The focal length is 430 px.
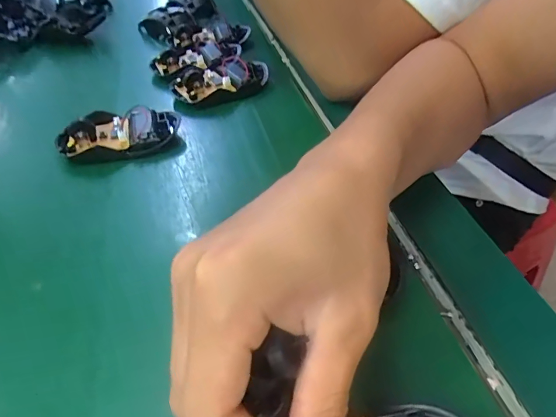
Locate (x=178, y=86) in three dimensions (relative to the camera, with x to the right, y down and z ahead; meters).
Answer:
(-0.096, -0.117, 0.410)

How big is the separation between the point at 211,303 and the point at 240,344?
0.050 ft

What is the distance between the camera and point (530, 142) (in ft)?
1.598

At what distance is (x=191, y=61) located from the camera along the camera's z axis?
1.552 ft

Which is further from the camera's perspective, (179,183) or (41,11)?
(41,11)

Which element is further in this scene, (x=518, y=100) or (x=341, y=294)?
(x=518, y=100)

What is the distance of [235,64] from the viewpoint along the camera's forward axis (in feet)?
1.408

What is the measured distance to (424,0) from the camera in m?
0.328

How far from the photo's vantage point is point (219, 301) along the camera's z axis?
130 mm

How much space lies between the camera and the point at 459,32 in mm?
312

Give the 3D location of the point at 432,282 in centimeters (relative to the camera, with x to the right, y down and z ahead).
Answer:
(8.9, 4.2, 24.5)

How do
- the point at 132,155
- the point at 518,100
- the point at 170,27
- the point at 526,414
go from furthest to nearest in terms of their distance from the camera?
the point at 170,27
the point at 132,155
the point at 518,100
the point at 526,414

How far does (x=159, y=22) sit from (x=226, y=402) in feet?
1.767

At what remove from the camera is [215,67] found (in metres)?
0.433

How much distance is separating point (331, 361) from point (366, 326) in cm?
1.7

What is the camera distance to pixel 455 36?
314mm

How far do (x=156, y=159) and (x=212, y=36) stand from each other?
223mm

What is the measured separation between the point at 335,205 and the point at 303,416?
0.073 metres

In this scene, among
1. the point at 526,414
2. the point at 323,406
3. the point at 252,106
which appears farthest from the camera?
the point at 252,106

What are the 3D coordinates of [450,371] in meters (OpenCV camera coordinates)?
(0.126, 0.119, 0.312)

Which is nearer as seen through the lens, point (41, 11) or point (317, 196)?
point (317, 196)

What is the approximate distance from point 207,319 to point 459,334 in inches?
6.05

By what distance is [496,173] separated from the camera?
52.8 cm
